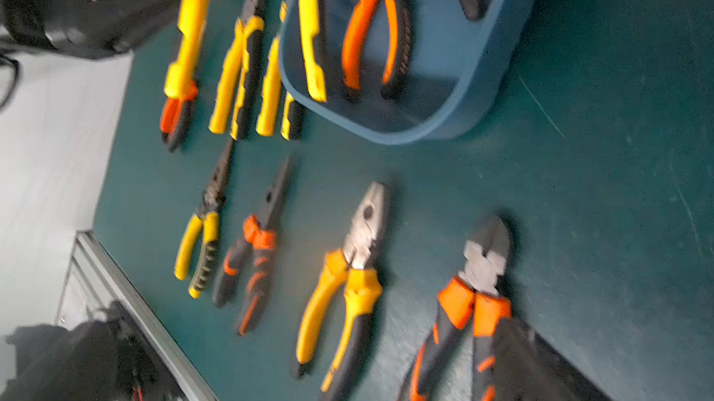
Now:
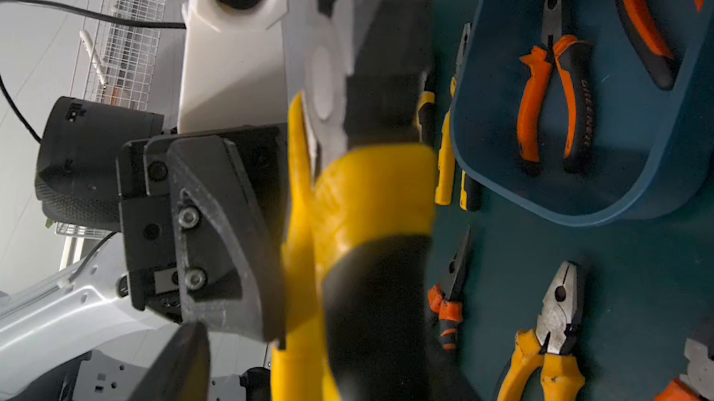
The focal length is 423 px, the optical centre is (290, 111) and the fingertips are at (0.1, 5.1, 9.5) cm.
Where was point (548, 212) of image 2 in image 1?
[367, 130]
